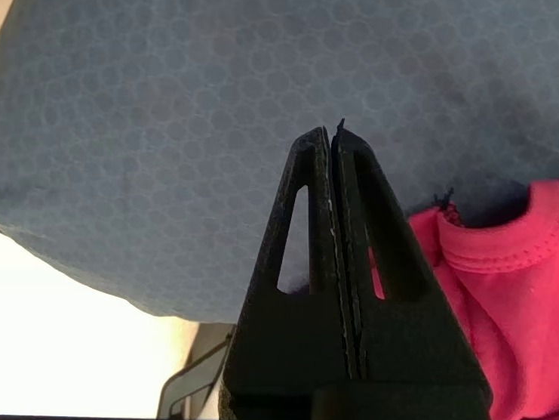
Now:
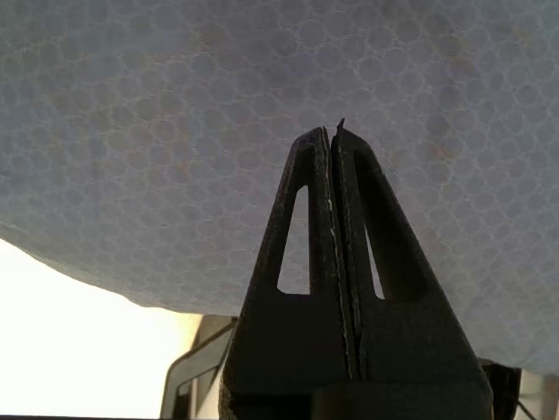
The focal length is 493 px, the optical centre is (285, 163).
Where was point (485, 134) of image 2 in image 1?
[474, 156]
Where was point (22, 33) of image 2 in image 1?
[66, 62]
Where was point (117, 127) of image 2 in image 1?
[148, 146]
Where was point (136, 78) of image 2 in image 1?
[168, 103]
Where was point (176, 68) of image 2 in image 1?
[204, 95]
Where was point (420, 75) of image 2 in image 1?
[418, 104]
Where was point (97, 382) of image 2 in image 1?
[88, 400]
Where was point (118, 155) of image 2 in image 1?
[148, 172]
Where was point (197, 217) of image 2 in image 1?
[216, 228]
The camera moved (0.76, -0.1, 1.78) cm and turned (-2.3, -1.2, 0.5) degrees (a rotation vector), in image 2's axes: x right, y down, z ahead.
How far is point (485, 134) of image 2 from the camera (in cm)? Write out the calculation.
Match in image 1: (474, 156)
Lens distortion: small
Corrected for the turn = (474, 156) rotated by (2.3, 1.2, -0.5) degrees = (486, 134)
Disparity in x = 486 − 485 = 1 px, too small to triangulate
Depth by eye ≈ 13.2 cm
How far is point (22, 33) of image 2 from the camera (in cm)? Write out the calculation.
Match in image 1: (66, 62)
Lens distortion: small
Corrected for the turn = (66, 62) rotated by (2.3, 1.2, -0.5) degrees = (75, 44)
Disparity in x = 75 − 22 = 53 px
Pixels from centre = 75 − 285 = -210 px
Depth = (focal length × move right − pixels from centre × move ahead) ÷ disparity = (493 × 0.76 − (-210) × 1.78) ÷ 53 = (374.68 − (-373.8)) ÷ 53 = 748.48 ÷ 53 = 14.1 cm
